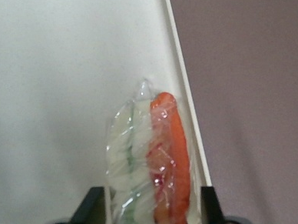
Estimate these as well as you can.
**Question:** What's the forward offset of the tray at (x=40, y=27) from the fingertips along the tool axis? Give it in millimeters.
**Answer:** 79

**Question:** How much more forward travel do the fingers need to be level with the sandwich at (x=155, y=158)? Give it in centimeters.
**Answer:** 2.7

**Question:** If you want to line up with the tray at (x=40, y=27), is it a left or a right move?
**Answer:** left

